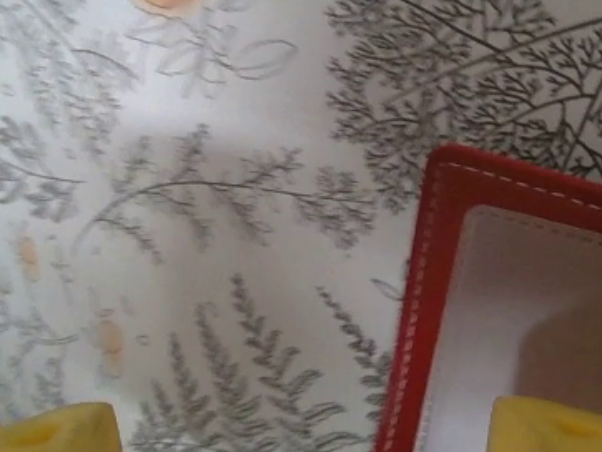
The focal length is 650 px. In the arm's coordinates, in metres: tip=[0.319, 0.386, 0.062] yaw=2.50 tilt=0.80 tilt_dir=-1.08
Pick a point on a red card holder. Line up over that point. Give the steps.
Red card holder: at (564, 289)
Where the gripper would land: (457, 344)
Error right in the image ≈ 0.020 m
Error up in the image ≈ 0.015 m
Image right, in the arm's axes = (cos(yaw), sin(yaw)) = (cos(2.50), sin(2.50)) = (-0.801, 0.598)
Image up, in the arm's axes = (-sin(yaw), cos(yaw)) = (-0.598, -0.801)
Move = error right * image right + error up * image up = 0.020 * (-0.801, 0.598) + 0.015 * (-0.598, -0.801) = (-0.025, 0.000) m
Goal = tip + move = (0.319, 0.386) + (-0.025, 0.000) = (0.294, 0.386) m
Length of the move = sqrt((-0.025)^2 + 0.000^2) = 0.025 m
Lined up already (within 0.02 m)? 0.025 >= 0.02, so no
